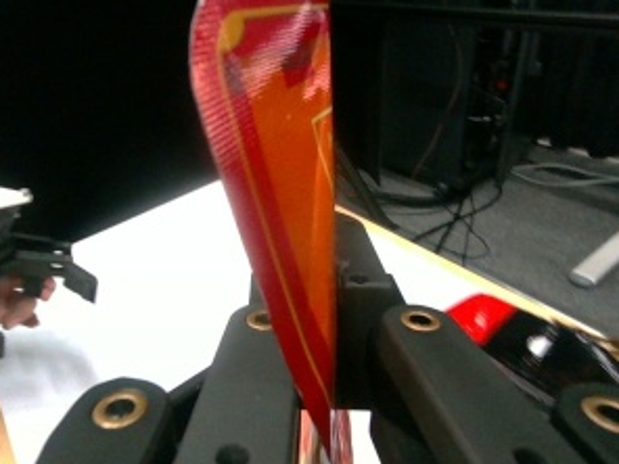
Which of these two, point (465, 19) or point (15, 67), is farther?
point (465, 19)

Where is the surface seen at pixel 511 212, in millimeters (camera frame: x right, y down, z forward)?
(774, -78, 1822)

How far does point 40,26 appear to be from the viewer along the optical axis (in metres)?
1.022

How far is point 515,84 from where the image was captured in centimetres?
151.8

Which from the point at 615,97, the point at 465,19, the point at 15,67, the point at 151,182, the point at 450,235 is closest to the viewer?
the point at 15,67

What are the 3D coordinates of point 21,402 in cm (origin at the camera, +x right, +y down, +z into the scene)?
(-30.1, 17.9, 45.1)

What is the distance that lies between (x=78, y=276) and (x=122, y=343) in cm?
14.9

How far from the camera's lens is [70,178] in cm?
119.3

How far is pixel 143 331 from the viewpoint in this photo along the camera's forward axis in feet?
1.736

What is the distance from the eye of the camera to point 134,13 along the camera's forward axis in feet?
3.804

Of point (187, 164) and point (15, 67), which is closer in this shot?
point (15, 67)

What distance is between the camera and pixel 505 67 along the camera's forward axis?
1.935 metres

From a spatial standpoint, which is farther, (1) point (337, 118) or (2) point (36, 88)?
(1) point (337, 118)

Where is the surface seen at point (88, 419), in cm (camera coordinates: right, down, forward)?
(-2.6, 2.2, 5.2)

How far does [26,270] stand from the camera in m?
0.388

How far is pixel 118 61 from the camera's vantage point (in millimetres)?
1176

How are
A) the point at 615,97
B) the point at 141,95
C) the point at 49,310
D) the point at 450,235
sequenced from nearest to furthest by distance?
the point at 49,310, the point at 141,95, the point at 450,235, the point at 615,97

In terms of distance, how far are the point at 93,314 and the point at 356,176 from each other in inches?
54.05

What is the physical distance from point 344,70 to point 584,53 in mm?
1049

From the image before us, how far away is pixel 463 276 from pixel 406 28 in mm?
1185

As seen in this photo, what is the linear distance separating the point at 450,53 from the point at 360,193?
1.884 ft

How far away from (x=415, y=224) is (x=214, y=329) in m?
1.369

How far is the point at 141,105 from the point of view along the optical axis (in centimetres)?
126.7
